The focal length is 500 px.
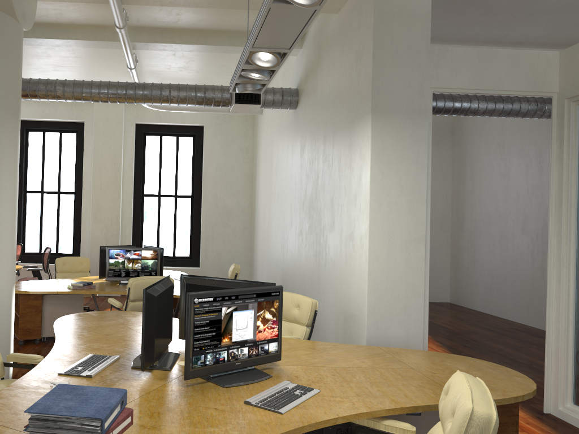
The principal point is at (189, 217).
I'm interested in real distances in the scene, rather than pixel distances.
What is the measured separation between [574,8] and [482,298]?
6240 millimetres

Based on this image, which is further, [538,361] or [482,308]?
[482,308]

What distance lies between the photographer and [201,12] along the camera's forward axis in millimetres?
6522

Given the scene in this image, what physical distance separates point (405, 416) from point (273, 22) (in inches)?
99.5

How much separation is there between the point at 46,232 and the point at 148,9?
12591 millimetres

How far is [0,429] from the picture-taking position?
227 centimetres

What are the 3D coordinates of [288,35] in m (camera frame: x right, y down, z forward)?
(0.62, -1.14, 3.14)

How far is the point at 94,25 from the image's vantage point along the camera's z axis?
7060 millimetres

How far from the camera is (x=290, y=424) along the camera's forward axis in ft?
7.95

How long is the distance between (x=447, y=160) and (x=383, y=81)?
823cm

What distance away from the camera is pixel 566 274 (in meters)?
4.59

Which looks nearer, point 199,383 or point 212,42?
point 199,383

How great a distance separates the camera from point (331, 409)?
103 inches

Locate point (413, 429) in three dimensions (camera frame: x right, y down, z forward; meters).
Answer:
(1.17, 1.10, 2.61)

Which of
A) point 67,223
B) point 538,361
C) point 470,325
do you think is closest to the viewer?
point 538,361

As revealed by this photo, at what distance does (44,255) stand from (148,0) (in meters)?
5.64

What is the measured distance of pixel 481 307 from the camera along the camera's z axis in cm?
1049

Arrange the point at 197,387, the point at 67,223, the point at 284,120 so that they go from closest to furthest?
the point at 197,387, the point at 284,120, the point at 67,223

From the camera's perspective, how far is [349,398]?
2815 mm

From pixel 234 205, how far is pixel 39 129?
4896mm

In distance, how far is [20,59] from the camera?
5068mm

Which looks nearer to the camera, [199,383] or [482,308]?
[199,383]

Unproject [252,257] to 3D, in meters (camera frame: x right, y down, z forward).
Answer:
(1.43, 0.91, 11.33)
